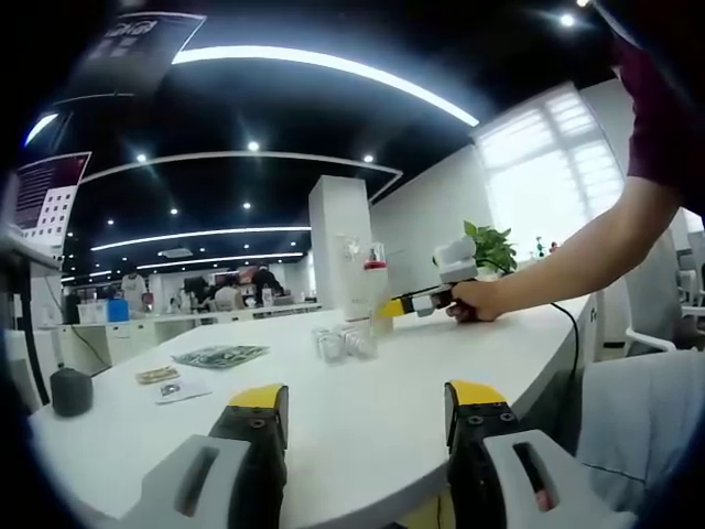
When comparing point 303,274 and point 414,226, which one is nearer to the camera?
point 414,226

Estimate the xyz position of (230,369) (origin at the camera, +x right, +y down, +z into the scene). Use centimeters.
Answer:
(-16.0, 11.4, 23.6)

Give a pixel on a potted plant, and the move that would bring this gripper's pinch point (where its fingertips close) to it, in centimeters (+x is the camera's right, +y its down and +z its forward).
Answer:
(490, 248), offset (60.6, -17.9, 84.8)

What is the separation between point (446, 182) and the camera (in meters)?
2.770

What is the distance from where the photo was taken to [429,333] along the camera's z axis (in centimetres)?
34.5

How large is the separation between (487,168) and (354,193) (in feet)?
6.003

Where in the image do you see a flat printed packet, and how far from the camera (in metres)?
(221, 355), 0.299 metres

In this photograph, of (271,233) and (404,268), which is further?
(271,233)

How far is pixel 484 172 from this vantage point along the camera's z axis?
2254 millimetres

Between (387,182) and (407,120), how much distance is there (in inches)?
53.88

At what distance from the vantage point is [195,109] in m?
1.440

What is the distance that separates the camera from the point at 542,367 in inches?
5.26

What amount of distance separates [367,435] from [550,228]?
2.442 m

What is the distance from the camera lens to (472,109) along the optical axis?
190.9 cm

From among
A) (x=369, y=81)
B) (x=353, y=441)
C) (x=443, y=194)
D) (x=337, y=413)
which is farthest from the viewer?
(x=443, y=194)

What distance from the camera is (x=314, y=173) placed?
10.128 ft

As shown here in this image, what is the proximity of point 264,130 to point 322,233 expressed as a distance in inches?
60.08

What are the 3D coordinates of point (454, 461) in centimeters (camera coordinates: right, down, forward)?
(3.5, 7.0, 6.3)

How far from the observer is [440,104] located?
173.3cm
